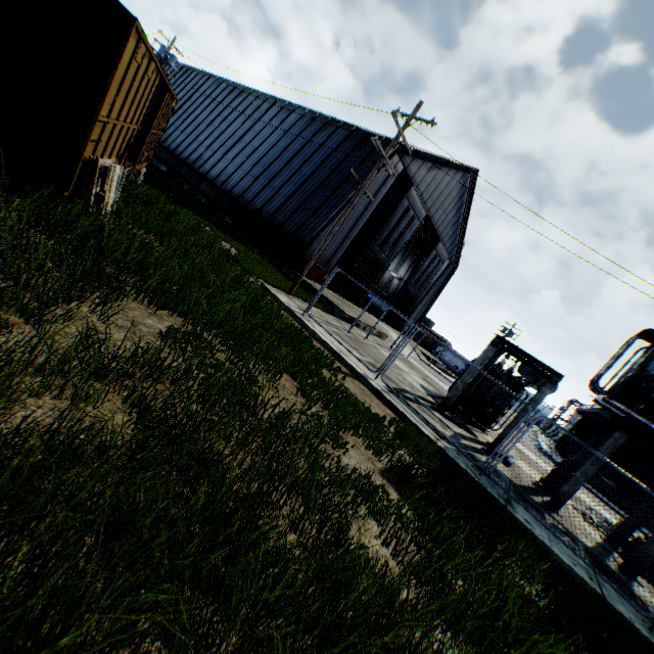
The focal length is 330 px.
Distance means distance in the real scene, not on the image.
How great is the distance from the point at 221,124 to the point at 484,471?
3578cm

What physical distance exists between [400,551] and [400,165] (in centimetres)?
2501

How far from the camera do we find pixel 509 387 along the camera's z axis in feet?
49.0

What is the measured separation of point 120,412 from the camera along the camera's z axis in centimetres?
304

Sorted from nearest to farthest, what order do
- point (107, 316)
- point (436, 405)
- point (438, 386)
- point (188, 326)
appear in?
point (107, 316) → point (188, 326) → point (436, 405) → point (438, 386)

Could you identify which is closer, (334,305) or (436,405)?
(436,405)

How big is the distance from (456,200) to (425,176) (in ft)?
23.9

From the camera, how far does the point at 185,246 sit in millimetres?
9016

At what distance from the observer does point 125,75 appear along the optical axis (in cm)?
617

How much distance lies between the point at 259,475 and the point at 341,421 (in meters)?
2.90

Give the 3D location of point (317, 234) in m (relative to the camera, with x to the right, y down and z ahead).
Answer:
(-0.66, -6.30, 22.27)

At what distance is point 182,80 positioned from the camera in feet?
127

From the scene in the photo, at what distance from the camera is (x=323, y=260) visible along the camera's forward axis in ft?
79.4

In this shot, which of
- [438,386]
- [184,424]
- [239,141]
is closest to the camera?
[184,424]

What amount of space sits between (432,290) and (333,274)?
32.4 metres

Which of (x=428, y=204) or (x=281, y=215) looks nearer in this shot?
(x=281, y=215)

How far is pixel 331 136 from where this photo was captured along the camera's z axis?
24.8m

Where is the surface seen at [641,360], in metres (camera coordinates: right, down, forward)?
(9.47, 1.00, 9.85)

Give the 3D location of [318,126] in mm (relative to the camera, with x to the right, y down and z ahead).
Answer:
(-689, -15918, 25922)

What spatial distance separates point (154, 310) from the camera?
209 inches

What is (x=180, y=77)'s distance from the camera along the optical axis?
39094 millimetres

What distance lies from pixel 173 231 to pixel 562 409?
3066 inches
